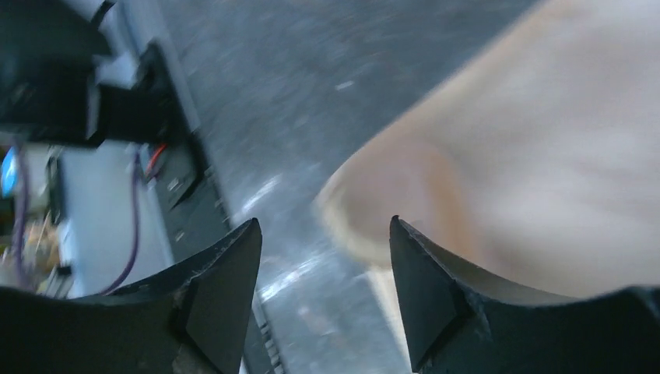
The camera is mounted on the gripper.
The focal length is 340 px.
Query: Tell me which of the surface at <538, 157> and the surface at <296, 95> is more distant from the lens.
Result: The surface at <296, 95>.
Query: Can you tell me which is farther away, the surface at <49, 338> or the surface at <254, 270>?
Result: The surface at <254, 270>.
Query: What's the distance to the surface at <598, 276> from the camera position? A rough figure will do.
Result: 14cm.
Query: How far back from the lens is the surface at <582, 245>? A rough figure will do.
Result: 14cm.
